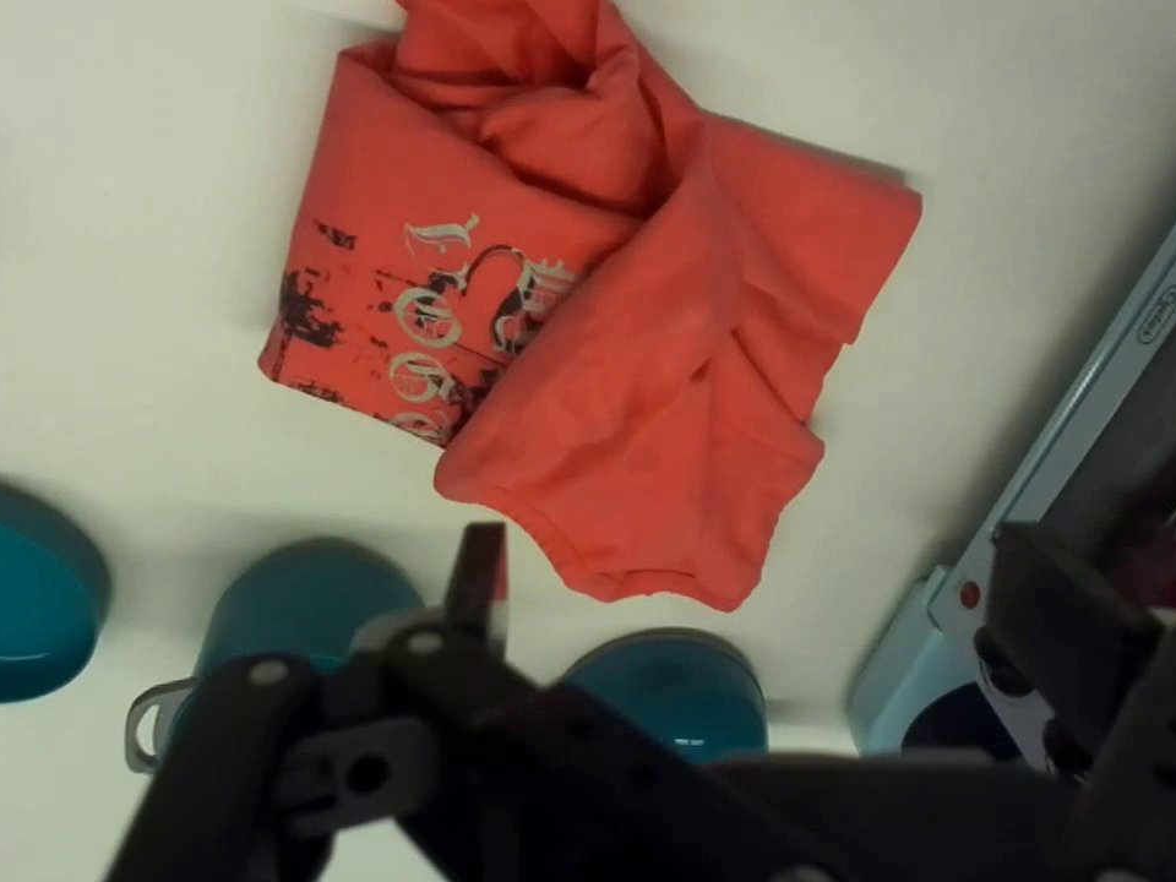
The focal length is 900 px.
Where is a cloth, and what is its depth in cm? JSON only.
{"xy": [550, 216], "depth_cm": 30.9}
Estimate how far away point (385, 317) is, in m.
0.338
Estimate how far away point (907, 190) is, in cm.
35.9
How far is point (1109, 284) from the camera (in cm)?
41.0
